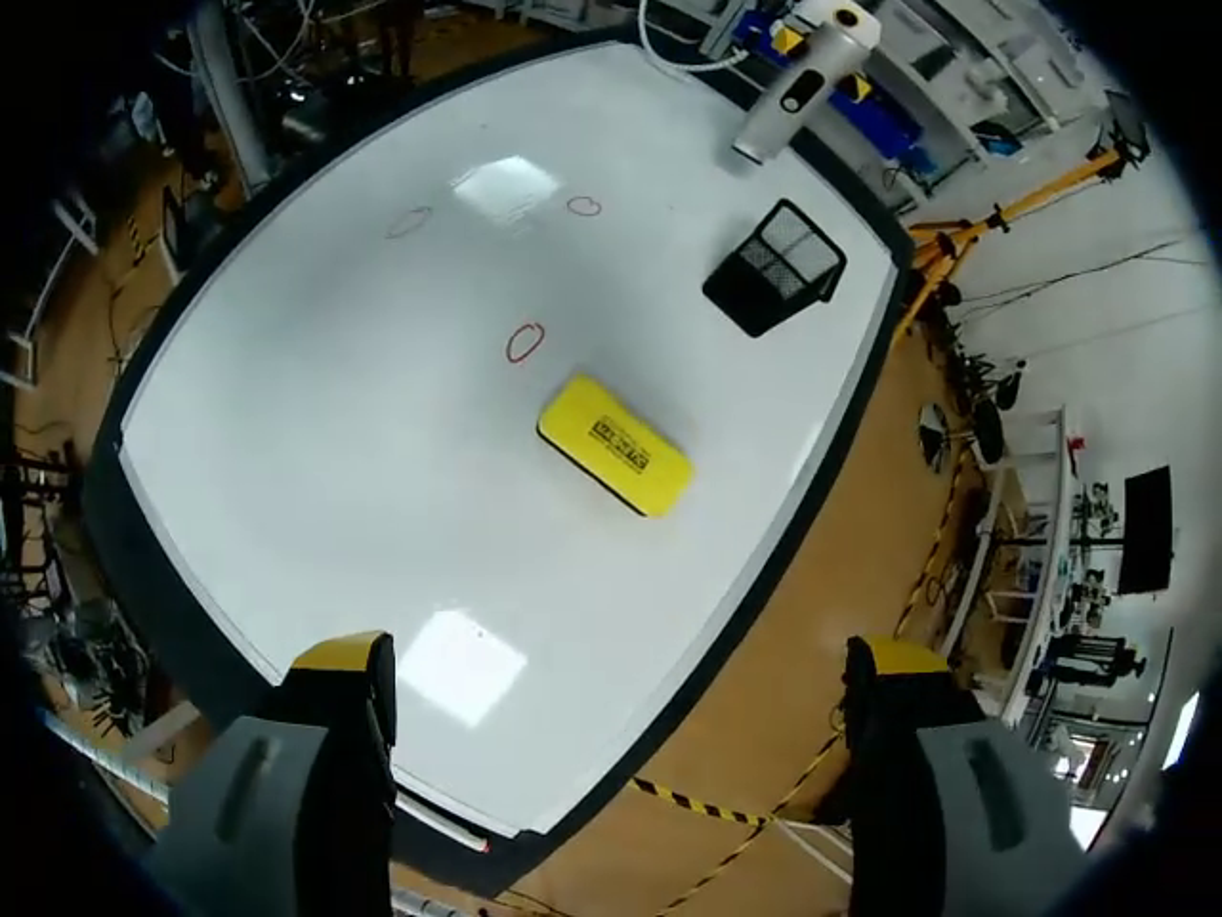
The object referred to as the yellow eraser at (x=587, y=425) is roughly 109mm long.
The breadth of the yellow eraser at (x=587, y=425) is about 51mm.
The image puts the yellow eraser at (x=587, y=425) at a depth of 271mm.
